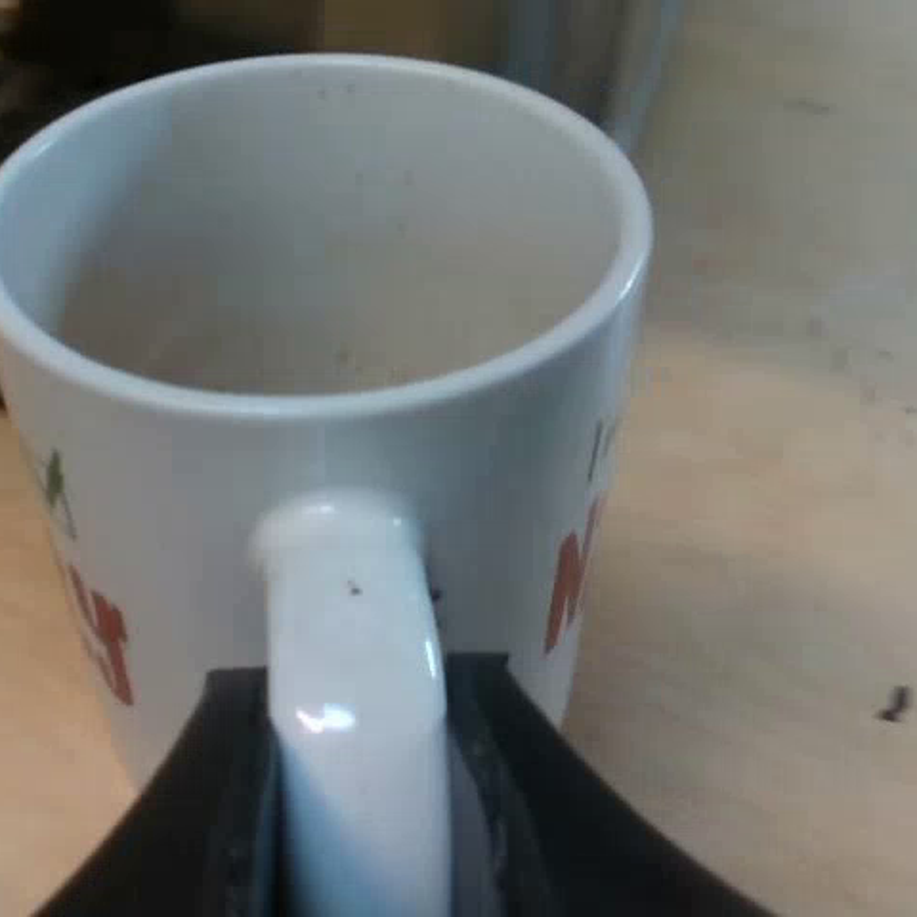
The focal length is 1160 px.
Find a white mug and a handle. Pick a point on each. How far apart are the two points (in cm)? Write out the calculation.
White mug: pixel (310, 300), depth ≈ 18.8 cm
Handle: pixel (356, 673), depth ≈ 10.2 cm
Offset across the image ≈ 4.6 cm
Depth offset = 18.8 - 10.2 = 8.6 cm
Total distance = √(offset across the image² + depth offset²) = √(4.6² + 8.6²) = 9.8 cm
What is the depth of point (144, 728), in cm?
15.7
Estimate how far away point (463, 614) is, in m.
0.144
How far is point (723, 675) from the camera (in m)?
0.331
